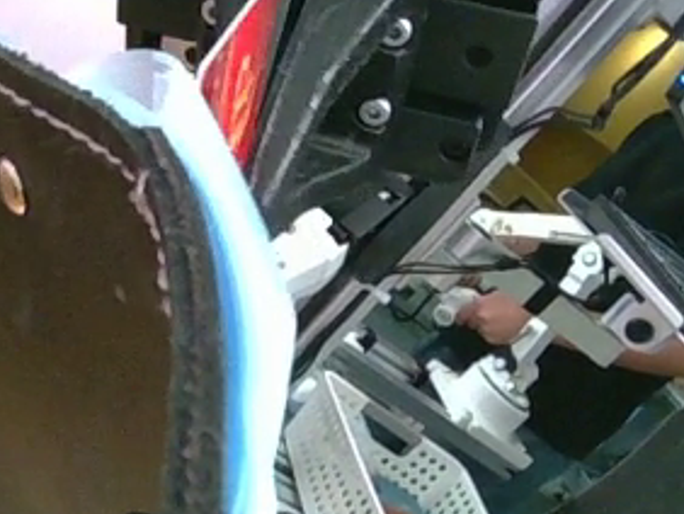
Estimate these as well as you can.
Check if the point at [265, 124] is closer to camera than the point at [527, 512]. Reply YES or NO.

YES

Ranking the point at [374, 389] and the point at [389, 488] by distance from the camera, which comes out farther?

the point at [374, 389]

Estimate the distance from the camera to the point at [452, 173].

24.6 centimetres.

